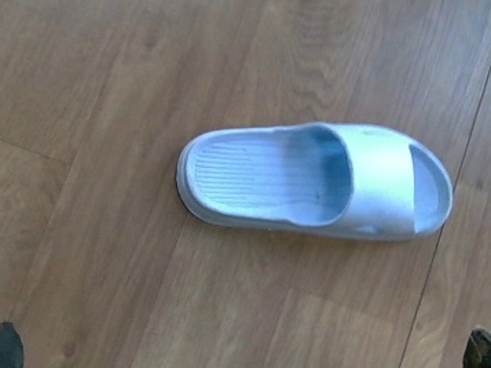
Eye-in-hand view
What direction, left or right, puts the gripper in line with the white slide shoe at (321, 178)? Right
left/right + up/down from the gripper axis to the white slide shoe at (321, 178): 4.1 inches to the right / 5.2 inches down
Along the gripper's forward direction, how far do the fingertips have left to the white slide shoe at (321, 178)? About 14.1 inches
